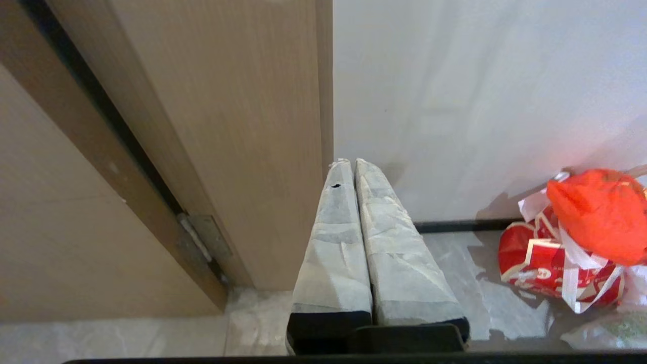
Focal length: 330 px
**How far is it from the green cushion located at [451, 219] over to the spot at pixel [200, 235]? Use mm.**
green cushion not found

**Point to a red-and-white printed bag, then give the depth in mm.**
[546, 263], 666 mm

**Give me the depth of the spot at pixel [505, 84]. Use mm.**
545 mm

